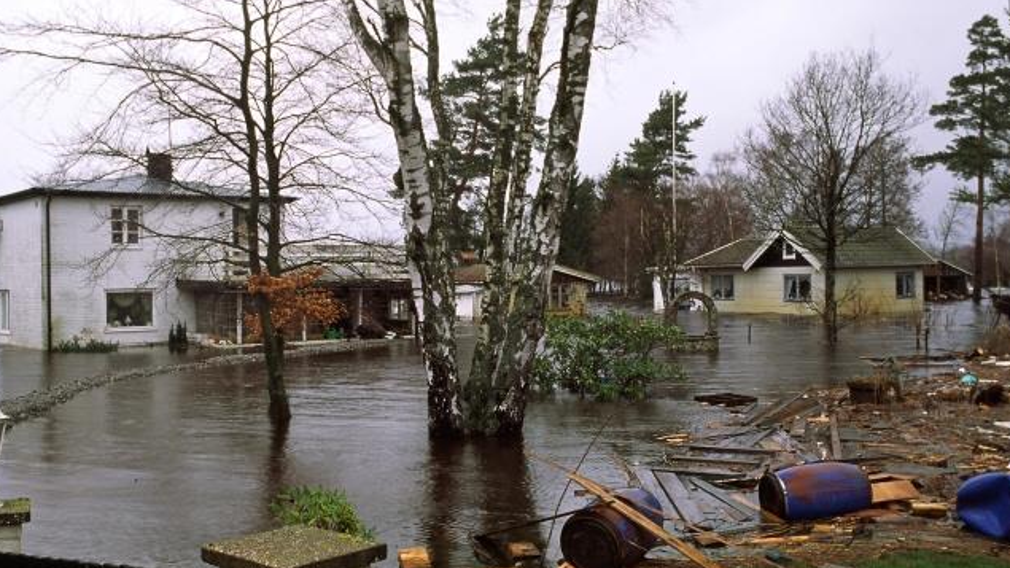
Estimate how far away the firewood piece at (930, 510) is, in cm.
884.4
